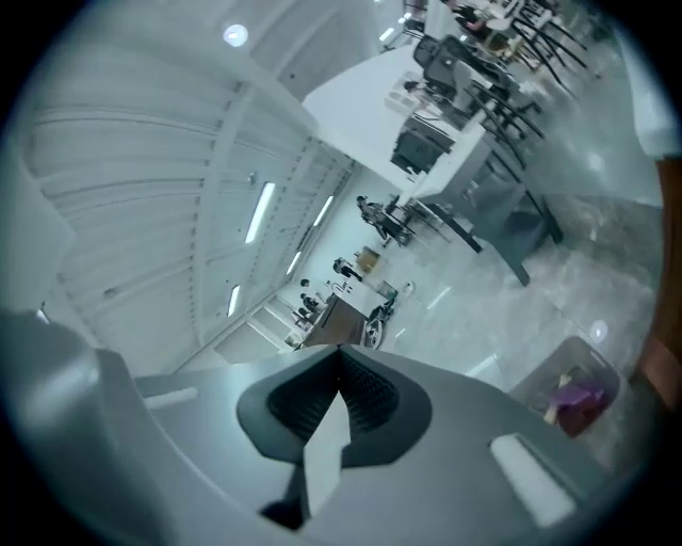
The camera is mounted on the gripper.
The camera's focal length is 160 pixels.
camera depth of point 351,124 (feet): 8.4
range to point 385,117 (feet): 8.1
depth to point 363,128 (feet): 8.4
lens-to-point 213,315 distance (feet): 11.3
point 379,147 depth from viewpoint (feet): 8.4
point 351,124 distance from point 213,315 (feet): 17.9
point 408,149 observed depth (feet): 6.4
